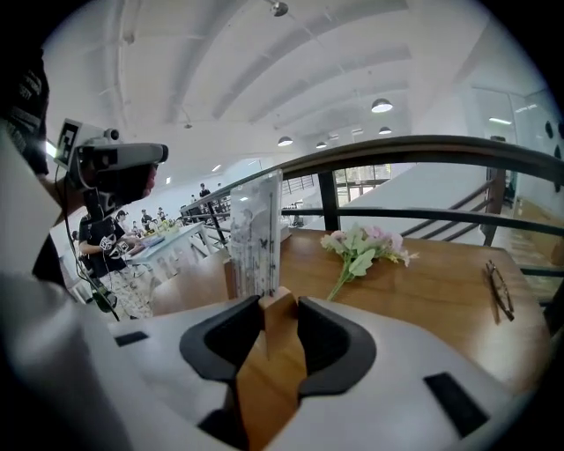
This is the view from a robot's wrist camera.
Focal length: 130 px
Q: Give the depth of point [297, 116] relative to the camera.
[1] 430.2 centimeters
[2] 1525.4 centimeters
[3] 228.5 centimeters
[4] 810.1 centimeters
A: 1
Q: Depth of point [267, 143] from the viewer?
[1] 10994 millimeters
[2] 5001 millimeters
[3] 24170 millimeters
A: 2
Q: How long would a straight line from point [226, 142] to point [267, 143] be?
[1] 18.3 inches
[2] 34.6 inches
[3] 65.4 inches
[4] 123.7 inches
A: 3
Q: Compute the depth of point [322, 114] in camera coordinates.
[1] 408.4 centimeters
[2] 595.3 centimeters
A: 1
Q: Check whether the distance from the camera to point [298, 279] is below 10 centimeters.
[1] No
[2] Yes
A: 1
